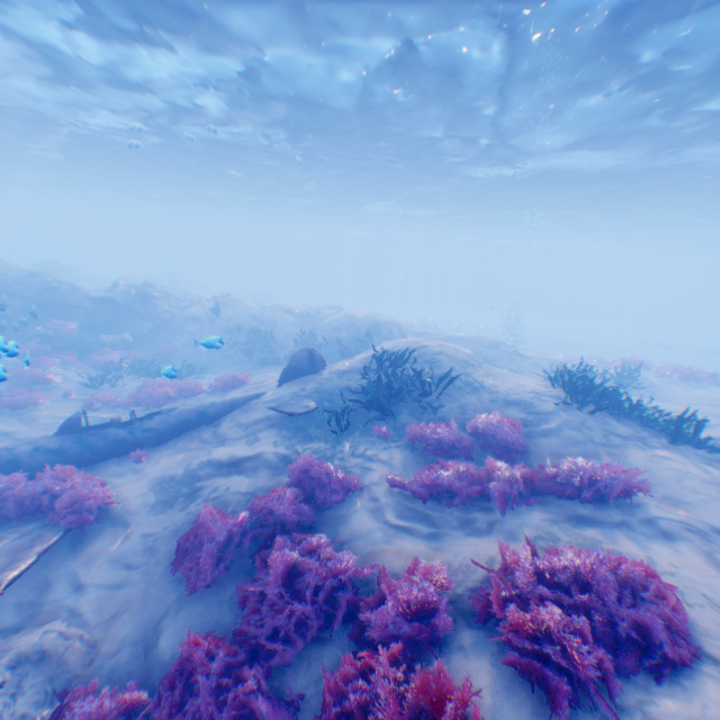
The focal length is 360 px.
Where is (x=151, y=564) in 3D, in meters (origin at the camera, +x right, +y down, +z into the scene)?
(-3.68, 3.60, 6.34)

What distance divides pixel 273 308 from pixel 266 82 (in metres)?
11.5

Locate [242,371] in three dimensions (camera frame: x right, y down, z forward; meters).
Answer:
(-4.65, 0.47, 14.23)

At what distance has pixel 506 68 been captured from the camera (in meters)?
12.6

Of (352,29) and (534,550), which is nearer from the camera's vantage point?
(534,550)

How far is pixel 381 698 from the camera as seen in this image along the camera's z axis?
3.35 metres

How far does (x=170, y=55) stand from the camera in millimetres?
13336

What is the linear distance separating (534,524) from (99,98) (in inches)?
967

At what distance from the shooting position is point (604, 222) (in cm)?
3759

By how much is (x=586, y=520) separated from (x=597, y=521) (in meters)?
0.17

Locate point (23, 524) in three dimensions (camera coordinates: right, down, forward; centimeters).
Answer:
(-656, 321, 701)

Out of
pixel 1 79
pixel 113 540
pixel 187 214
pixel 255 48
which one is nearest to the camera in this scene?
pixel 113 540

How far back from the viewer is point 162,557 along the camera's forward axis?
6.41 meters

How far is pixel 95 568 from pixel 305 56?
16056mm

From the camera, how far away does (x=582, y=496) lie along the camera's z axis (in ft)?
21.0

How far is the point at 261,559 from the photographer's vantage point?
5770 millimetres

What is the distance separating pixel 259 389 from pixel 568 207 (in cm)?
3365

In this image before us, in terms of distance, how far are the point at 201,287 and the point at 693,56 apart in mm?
43790

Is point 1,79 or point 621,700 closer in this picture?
point 621,700

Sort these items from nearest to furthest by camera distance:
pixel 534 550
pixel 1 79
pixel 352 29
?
pixel 534 550 < pixel 352 29 < pixel 1 79

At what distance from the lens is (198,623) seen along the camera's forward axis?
5.30 m

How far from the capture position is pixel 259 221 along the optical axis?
56.4m

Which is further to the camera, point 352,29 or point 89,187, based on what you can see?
point 89,187
